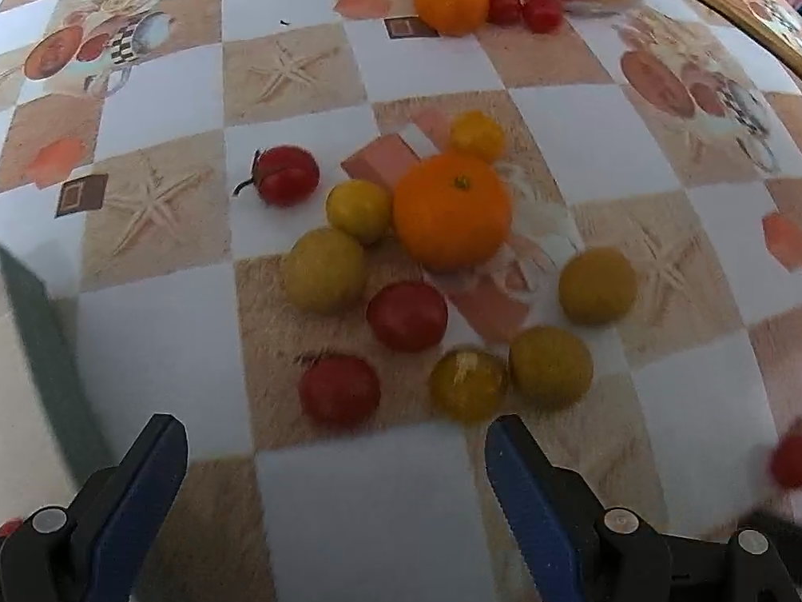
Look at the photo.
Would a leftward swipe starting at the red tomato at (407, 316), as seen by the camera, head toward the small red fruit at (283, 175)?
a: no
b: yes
b
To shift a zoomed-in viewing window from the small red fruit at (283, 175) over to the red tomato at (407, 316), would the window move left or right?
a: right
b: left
a
